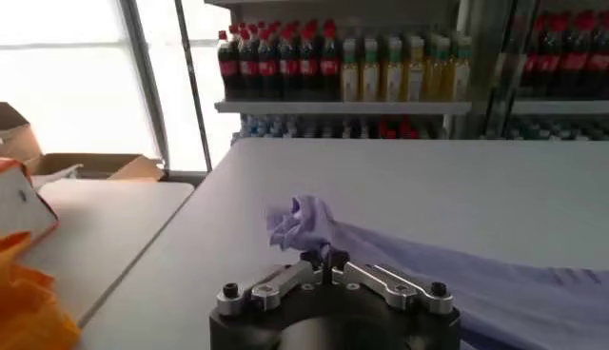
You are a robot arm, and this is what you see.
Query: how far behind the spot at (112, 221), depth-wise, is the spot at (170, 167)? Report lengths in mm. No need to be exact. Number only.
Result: 1646
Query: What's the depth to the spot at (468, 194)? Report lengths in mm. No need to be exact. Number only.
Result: 426
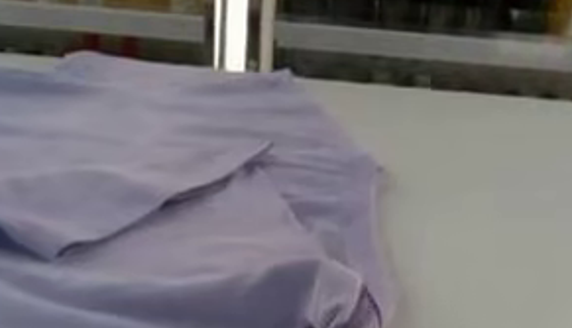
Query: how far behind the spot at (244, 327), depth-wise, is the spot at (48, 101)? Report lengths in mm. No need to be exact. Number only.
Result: 196
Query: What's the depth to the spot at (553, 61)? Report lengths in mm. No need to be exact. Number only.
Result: 1002
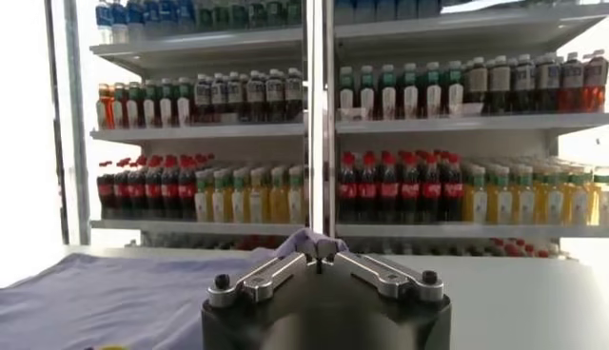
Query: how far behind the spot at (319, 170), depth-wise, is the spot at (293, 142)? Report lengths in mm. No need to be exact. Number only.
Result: 439
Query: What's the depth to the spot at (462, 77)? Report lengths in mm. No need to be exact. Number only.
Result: 1058
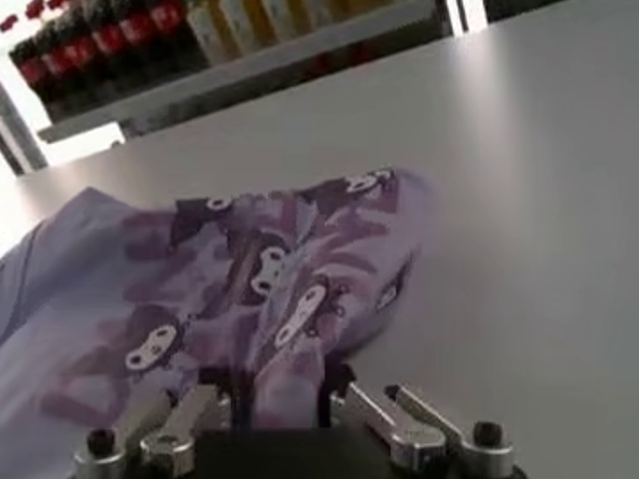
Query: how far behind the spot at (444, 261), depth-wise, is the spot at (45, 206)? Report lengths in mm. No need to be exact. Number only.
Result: 287
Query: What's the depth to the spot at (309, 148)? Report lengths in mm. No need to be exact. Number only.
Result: 447
